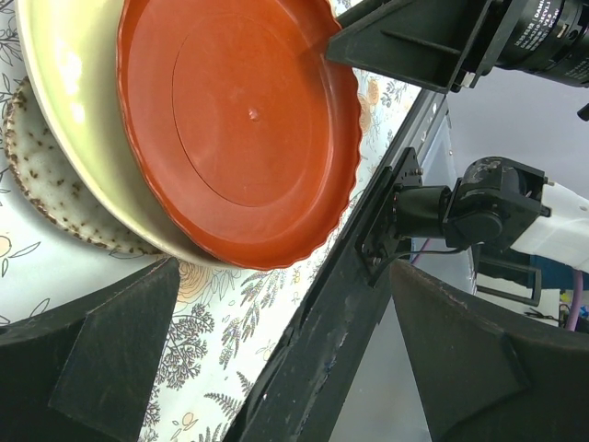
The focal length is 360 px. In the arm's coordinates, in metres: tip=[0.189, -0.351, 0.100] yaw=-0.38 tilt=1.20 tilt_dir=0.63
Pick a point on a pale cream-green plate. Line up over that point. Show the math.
Pale cream-green plate: pixel (64, 110)
Where the gripper would land: (198, 261)
Offset right in the image ≈ -0.063 m
Offset up in the image ≈ 0.060 m
Image right, in the arm's axes = (cos(yaw), sin(yaw)) = (cos(-0.38), sin(-0.38)) = (0.929, -0.371)
Image up, in the arm's axes = (-sin(yaw), cos(yaw)) = (0.371, 0.929)
Move = offset right * image right + offset up * image up = -0.063 * (0.929, -0.371) + 0.060 * (0.371, 0.929) = (-0.036, 0.079) m
Goal = tip + move = (0.189, -0.351) + (-0.036, 0.079) = (0.153, -0.272) m
Distance to move = sqrt((-0.036)^2 + 0.079^2) = 0.087 m
Lined up before the move (within 0.02 m)? 0.087 >= 0.02, so no
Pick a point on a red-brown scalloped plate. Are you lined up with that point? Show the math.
Red-brown scalloped plate: pixel (239, 129)
Where the gripper would land: (198, 261)
Offset right in the image ≈ 0.023 m
Offset up in the image ≈ 0.072 m
Image right, in the arm's axes = (cos(yaw), sin(yaw)) = (cos(-0.38), sin(-0.38)) = (0.929, -0.371)
Image up, in the arm's axes = (-sin(yaw), cos(yaw)) = (0.371, 0.929)
Move = offset right * image right + offset up * image up = 0.023 * (0.929, -0.371) + 0.072 * (0.371, 0.929) = (0.048, 0.058) m
Goal = tip + move = (0.189, -0.351) + (0.048, 0.058) = (0.237, -0.293) m
Distance to move = sqrt(0.048^2 + 0.058^2) = 0.075 m
Lined up (within 0.02 m)? 0.075 >= 0.02, so no
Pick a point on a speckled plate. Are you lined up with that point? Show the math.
Speckled plate: pixel (37, 175)
Where the gripper would land: (198, 261)
Offset right in the image ≈ -0.066 m
Offset up in the image ≈ 0.037 m
Image right, in the arm's axes = (cos(yaw), sin(yaw)) = (cos(-0.38), sin(-0.38)) = (0.929, -0.371)
Image up, in the arm's axes = (-sin(yaw), cos(yaw)) = (0.371, 0.929)
Move = offset right * image right + offset up * image up = -0.066 * (0.929, -0.371) + 0.037 * (0.371, 0.929) = (-0.048, 0.059) m
Goal = tip + move = (0.189, -0.351) + (-0.048, 0.059) = (0.141, -0.292) m
Distance to move = sqrt((-0.048)^2 + 0.059^2) = 0.076 m
Lined up (within 0.02 m)? 0.076 >= 0.02, so no
